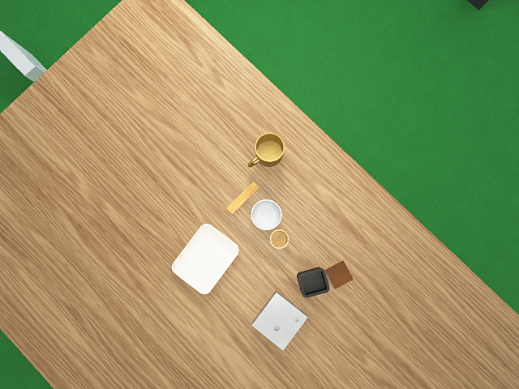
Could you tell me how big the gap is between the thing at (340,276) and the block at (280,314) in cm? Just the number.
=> 11
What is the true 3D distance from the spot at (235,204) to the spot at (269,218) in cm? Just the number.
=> 11
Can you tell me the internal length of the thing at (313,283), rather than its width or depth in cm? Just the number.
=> 6
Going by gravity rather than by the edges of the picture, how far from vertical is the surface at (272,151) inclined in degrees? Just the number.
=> 90
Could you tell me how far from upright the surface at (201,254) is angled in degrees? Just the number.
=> 90
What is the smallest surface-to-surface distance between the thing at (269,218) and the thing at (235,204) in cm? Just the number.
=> 3
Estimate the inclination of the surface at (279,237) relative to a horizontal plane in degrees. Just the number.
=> 1
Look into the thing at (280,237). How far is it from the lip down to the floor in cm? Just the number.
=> 3
